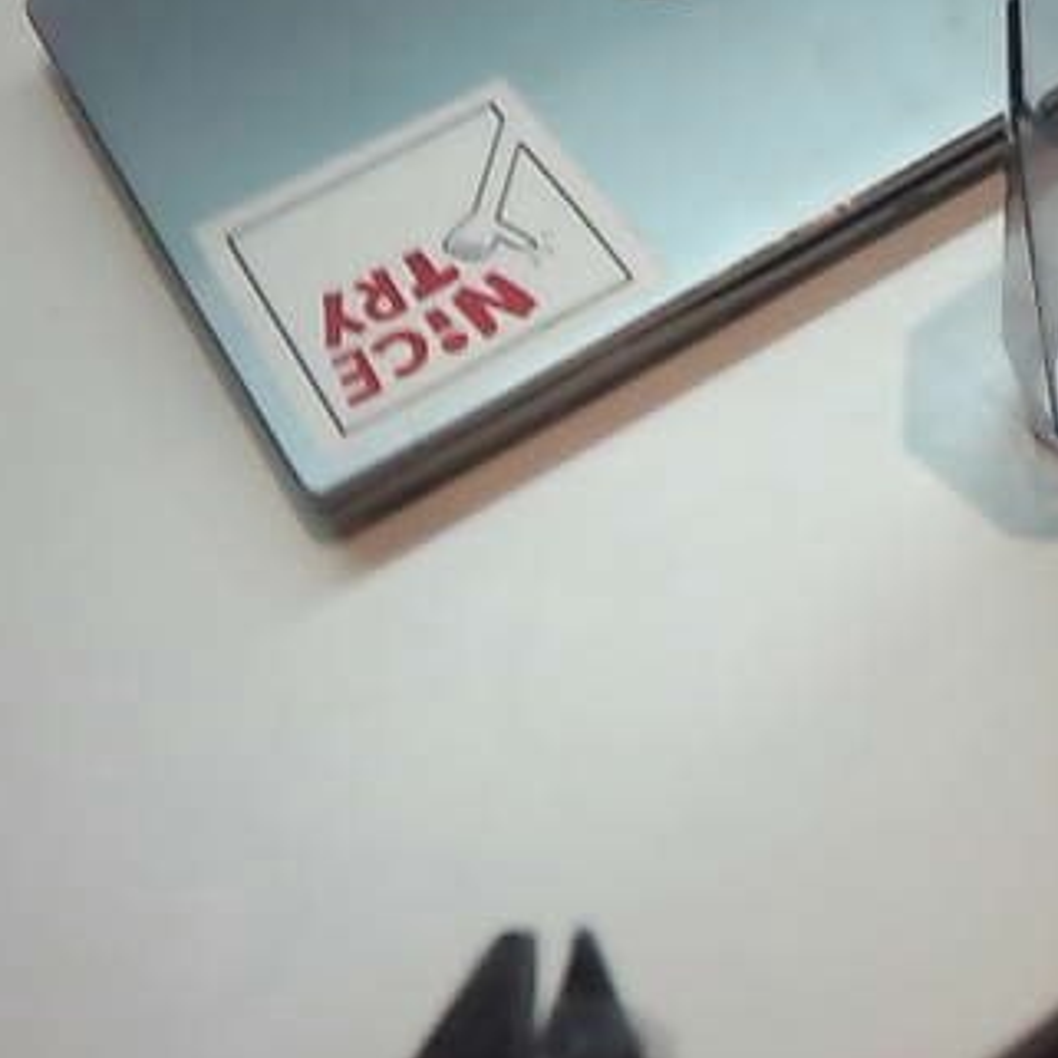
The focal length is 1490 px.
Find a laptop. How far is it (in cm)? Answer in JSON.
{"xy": [509, 90], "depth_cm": 39.6}
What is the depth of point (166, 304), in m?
0.395
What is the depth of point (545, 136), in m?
0.384
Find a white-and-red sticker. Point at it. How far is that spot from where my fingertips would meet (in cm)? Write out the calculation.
Where the fingertips would meet: at (547, 989), depth ≈ 9.5 cm
White-and-red sticker: at (449, 238), depth ≈ 36.7 cm
Forward = object depth - fingertip depth = 36.7 - 9.5 = 27.2 cm
Right of the fingertips ≈ -5.1 cm
Down from the fingertips ≈ -7.5 cm
Total distance = √(forward² + right² + down²) = √(27.2² + (-5.1)² + (-7.5)²) = 28.7 cm
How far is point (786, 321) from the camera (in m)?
0.364
